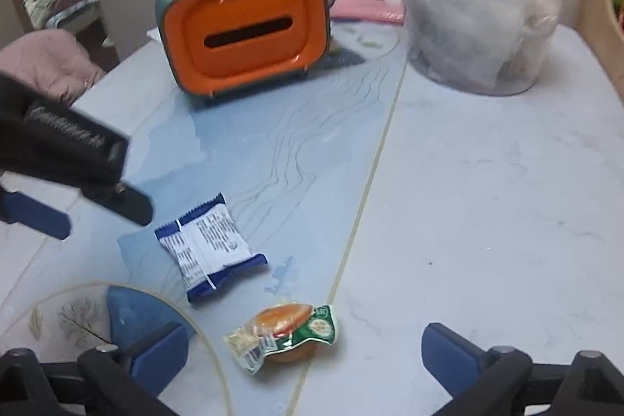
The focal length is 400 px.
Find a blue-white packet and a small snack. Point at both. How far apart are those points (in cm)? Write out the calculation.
Blue-white packet: at (208, 249), depth ≈ 29.5 cm
Small snack: at (286, 332), depth ≈ 22.8 cm
Offset in the image plane ≈ 7.7 cm
Depth offset = 29.5 − 22.8 = 6.7 cm
Straight-line distance = √(offset in the image plane² + depth offset²) = √(7.7² + 6.7²) = 10.2 cm
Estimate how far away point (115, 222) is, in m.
0.35
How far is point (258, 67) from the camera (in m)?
0.44
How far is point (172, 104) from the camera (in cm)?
46.8
